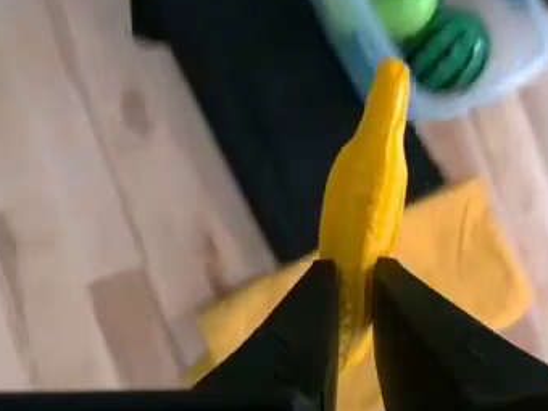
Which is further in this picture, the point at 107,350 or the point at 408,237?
the point at 408,237

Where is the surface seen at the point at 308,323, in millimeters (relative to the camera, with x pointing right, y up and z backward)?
(5, -17, -76)

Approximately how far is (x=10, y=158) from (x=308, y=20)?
0.224 meters

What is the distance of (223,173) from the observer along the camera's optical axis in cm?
37.0

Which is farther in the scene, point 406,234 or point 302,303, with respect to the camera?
point 406,234

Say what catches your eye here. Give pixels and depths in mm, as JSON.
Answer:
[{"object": "yellow banana", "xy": [368, 192], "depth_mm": 105}, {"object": "yellow cloth", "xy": [461, 250], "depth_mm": 387}]

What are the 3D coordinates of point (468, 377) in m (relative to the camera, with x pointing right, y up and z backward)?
(0.022, -0.020, -0.059)

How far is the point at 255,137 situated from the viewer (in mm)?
359

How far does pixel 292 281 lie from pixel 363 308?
258mm

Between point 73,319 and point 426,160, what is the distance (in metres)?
0.269

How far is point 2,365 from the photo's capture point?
0.341m

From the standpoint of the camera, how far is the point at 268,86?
364 mm

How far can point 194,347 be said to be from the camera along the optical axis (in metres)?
0.360

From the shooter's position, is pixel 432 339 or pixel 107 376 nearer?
pixel 432 339

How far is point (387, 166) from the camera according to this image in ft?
0.347

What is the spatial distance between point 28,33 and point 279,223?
211mm

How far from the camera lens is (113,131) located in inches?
14.21

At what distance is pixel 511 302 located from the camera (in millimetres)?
390
